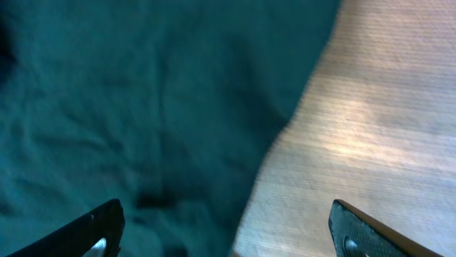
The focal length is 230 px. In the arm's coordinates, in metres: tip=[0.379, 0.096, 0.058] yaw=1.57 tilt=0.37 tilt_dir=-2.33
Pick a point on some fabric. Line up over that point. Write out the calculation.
Fabric: pixel (151, 89)
Where the gripper would land: (253, 161)
Error right in the picture ~ -0.067 m
Error up in the picture ~ 0.047 m
Picture right, in the arm's axes = (cos(yaw), sin(yaw)) = (cos(1.57), sin(1.57)) = (0.001, 1.000)
Picture up, in the arm's axes = (-sin(yaw), cos(yaw)) = (-1.000, 0.001)
Move = error right * picture right + error up * picture up = -0.067 * (0.001, 1.000) + 0.047 * (-1.000, 0.001) = (-0.047, -0.067) m
New position = tip + move = (0.379, 0.096) + (-0.047, -0.067) = (0.332, 0.029) m
Length of the move = sqrt((-0.047)**2 + (-0.067)**2) = 0.082 m
Already lined up (within 0.02 m)? 0.082 >= 0.02, so no
